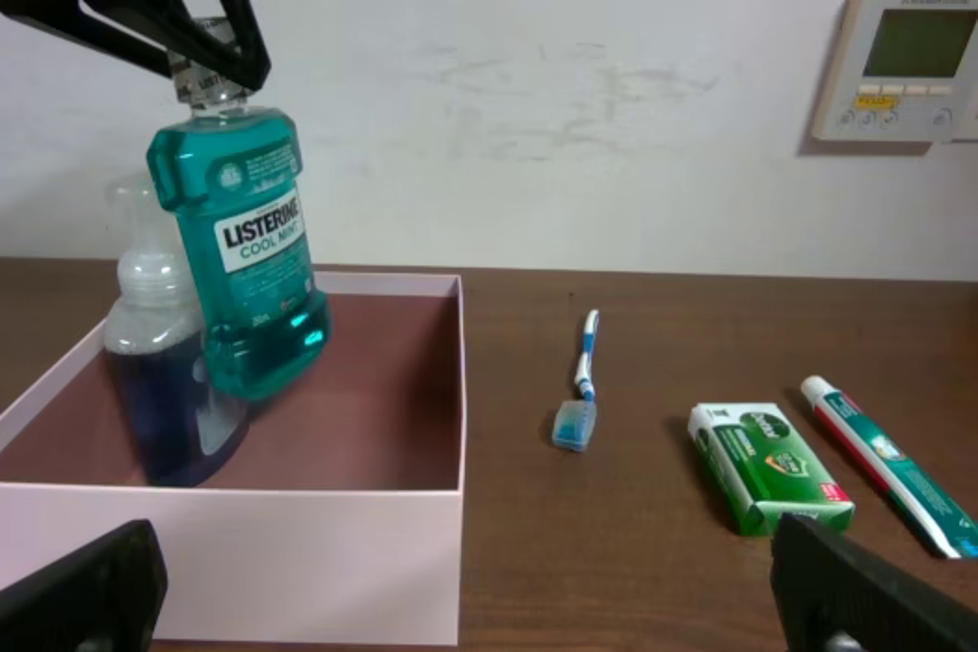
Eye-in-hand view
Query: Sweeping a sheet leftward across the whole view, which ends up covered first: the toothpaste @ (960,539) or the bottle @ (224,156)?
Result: the toothpaste
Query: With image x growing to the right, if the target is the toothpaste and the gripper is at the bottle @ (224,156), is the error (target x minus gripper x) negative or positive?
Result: positive
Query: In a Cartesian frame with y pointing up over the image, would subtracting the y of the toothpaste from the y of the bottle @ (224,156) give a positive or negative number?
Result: positive
